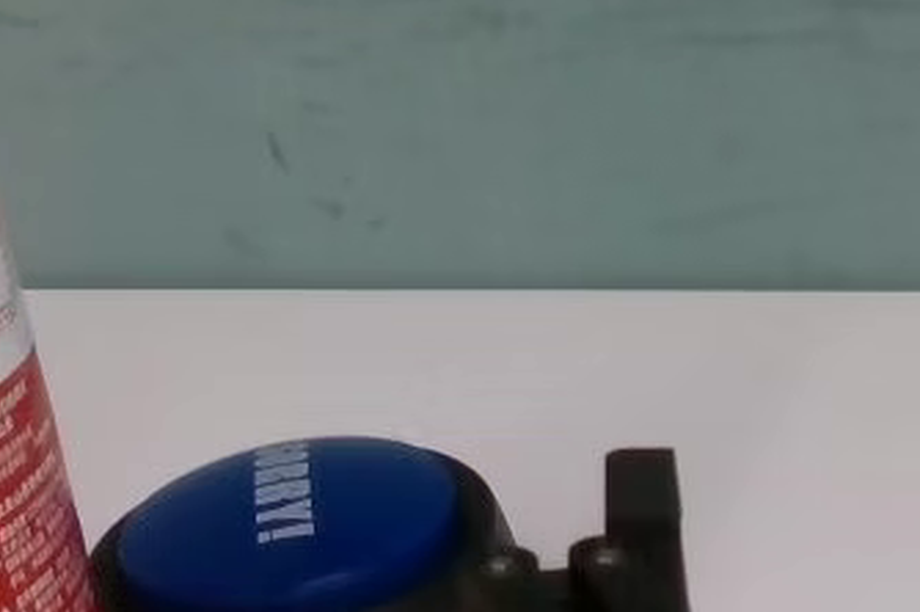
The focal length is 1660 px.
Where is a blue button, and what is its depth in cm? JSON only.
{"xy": [296, 536], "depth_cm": 30.4}
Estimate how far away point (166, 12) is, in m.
0.54
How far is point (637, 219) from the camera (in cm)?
51.5
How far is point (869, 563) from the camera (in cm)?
35.5
